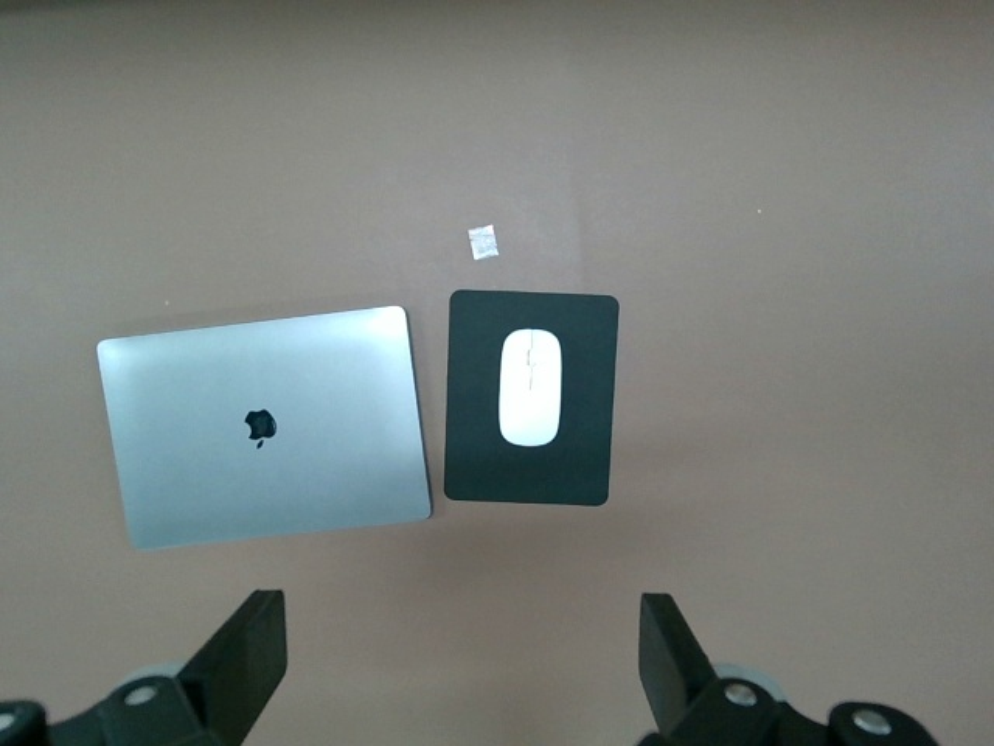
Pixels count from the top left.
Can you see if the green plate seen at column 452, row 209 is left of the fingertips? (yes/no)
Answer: Green plate not found
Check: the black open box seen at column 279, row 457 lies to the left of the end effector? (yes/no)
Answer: Can't see any black open box
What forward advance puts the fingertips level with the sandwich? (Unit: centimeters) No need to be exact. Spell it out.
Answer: No sandwich visible
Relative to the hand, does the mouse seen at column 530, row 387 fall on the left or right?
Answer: Right
